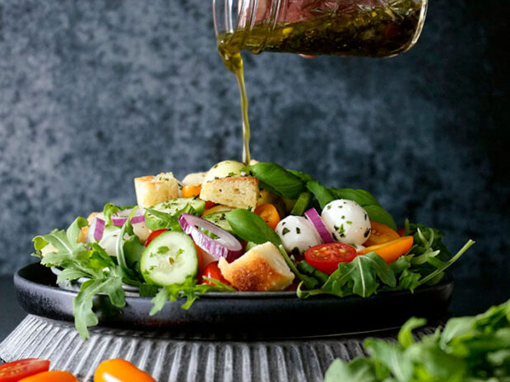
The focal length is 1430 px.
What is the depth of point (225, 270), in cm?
81.8
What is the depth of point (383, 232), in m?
0.915
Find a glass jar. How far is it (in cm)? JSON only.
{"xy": [311, 2], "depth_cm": 94.0}
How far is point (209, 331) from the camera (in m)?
0.803
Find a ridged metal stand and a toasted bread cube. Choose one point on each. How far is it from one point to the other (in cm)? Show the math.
Ridged metal stand: pixel (184, 356), depth ~ 81.1 cm
Toasted bread cube: pixel (257, 270), depth ~ 81.3 cm
Difference in the image plane ~ 6.4 cm
Depth difference = 81.3 - 81.1 = 0.2 cm
Distance = sqrt(difference in the image plane**2 + depth difference**2) = sqrt(6.4**2 + 0.2**2) = 6.4 cm
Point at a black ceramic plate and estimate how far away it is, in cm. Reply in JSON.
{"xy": [240, 310], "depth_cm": 79.3}
